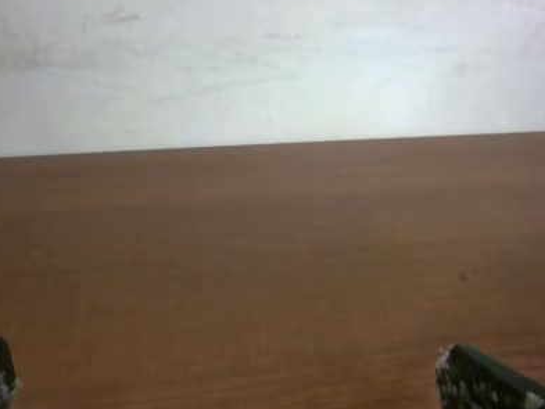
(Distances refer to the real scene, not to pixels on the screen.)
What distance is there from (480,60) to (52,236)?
59.1cm

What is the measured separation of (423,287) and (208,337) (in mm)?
183

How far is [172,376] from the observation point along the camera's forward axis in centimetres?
29.2

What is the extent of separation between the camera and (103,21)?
0.520 m

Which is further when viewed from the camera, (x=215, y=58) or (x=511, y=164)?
(x=511, y=164)

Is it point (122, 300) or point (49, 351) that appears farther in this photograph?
point (122, 300)

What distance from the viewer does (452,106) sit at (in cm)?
66.7

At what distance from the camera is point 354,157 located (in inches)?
24.01

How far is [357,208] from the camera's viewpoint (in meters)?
0.493

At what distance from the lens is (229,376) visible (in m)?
0.295

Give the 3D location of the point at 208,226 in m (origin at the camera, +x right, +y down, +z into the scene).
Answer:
(-0.065, 0.022, 0.450)

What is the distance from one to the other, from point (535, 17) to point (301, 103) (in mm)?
330

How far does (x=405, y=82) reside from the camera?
0.635 m

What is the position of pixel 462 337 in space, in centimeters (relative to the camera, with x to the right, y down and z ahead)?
(13.7, 9.7, 33.8)

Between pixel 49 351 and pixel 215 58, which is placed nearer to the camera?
pixel 49 351

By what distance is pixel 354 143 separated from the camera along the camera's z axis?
64.8 centimetres

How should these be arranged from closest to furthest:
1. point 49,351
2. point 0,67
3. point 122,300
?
1. point 49,351
2. point 122,300
3. point 0,67

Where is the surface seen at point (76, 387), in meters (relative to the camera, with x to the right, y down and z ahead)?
(-0.126, 0.118, 0.279)

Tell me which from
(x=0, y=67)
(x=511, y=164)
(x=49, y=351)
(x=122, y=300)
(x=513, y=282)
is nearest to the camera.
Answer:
(x=49, y=351)

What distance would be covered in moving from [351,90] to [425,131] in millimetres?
136

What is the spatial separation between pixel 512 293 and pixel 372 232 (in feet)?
0.423

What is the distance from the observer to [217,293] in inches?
14.33

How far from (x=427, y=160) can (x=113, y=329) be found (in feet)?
1.491
